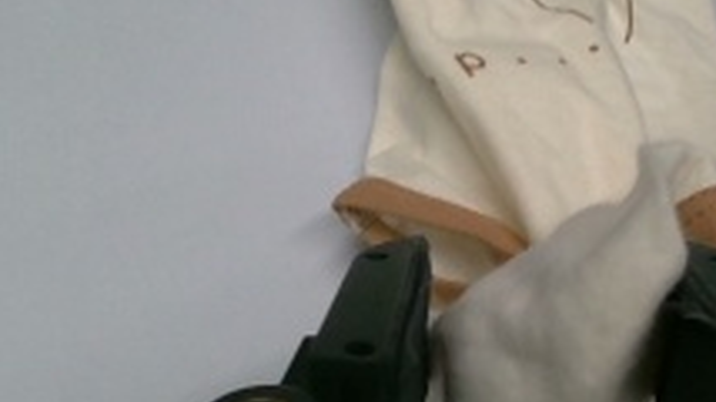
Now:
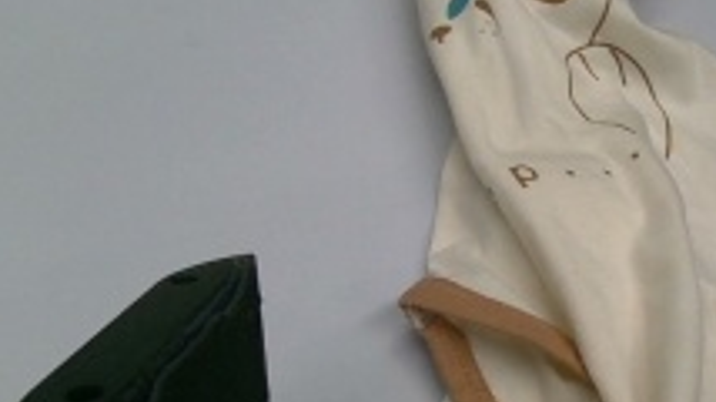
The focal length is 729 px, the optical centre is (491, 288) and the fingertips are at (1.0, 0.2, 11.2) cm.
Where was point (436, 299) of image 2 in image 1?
[374, 199]
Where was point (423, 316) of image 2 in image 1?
[360, 219]
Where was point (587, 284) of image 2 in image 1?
[539, 173]
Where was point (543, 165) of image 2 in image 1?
[492, 53]
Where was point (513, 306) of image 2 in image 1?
[456, 203]
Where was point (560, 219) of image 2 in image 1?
[510, 107]
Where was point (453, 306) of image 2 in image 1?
[391, 205]
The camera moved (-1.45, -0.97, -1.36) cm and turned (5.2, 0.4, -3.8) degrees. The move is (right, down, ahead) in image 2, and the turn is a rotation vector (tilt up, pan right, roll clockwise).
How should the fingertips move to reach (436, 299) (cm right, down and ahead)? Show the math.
Match in image 1: (374, 199)
Lens distortion: small
Without the rotation = (374, 199) rotated by (-5.2, -0.4, 3.8) degrees = (374, 258)
Disparity in x = 374 − 436 = -62 px
Pixels from centre = 374 − 491 = -117 px
Depth = (focal length × move right − pixels from centre × move ahead) ÷ disparity = (729 × (-1.45) − (-117) × (-1.36)) ÷ (-62) = (-1057.05 − 159.12) ÷ (-62) = -1216.17 ÷ (-62) = 19.6 cm
Right of the camera = (x − centre x) × depth ÷ focal length = (436 − 491) × 19.6 ÷ 729 = -1.5 cm
Down from the camera = (y − centre y) × depth ÷ focal length = (299 − 288) × 19.6 ÷ 729 = 0.3 cm
Offset = (right, down, depth) − fingertips = (-1.5, 0.3, 19.6) − (1.0, 0.2, 11.2) = (-2.5, 0.1, 8.4) cm
Is that point where the fingertips would close? no
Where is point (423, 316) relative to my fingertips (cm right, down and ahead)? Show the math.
Match in image 1: (360, 219)
Lens distortion: small
Without the rotation = (360, 219) rotated by (-5.2, -0.4, 3.8) degrees = (358, 277)
Disparity in x = 358 − 423 = -65 px
Pixels from centre = 358 − 491 = -133 px
Depth = (focal length × move right − pixels from centre × move ahead) ÷ disparity = (729 × (-1.45) − (-133) × (-1.36)) ÷ (-65) = (-1057.05 − 180.88) ÷ (-65) = -1237.93 ÷ (-65) = 19.0 cm
Right of the camera = (x − centre x) × depth ÷ focal length = (423 − 491) × 19.0 ÷ 729 = -1.8 cm
Down from the camera = (y − centre y) × depth ÷ focal length = (316 − 288) × 19.0 ÷ 729 = 0.7 cm
Offset = (right, down, depth) − fingertips = (-1.8, 0.7, 19.0) − (1.0, 0.2, 11.2) = (-2.8, 0.5, 7.8) cm
Is that point where the fingertips would close? no
